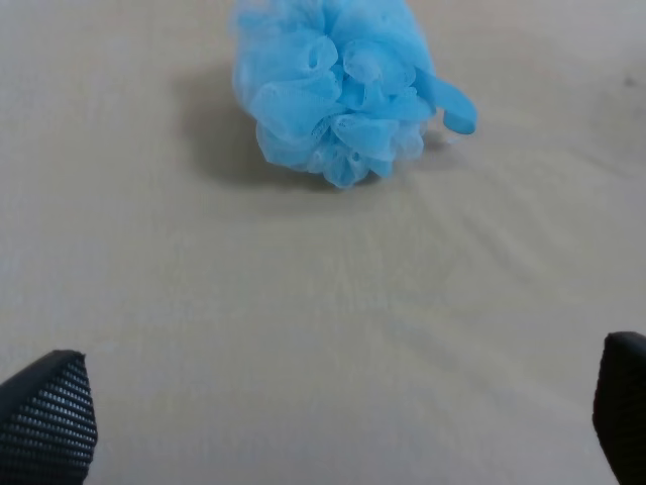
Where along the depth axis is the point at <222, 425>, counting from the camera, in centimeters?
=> 35.1cm
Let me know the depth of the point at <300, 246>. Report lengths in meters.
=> 0.418m
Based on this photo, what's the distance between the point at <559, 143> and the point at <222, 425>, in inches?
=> 12.6in
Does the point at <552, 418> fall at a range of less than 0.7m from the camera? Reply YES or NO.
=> YES
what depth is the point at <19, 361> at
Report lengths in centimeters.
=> 37.1cm
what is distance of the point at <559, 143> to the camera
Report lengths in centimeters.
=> 47.1cm
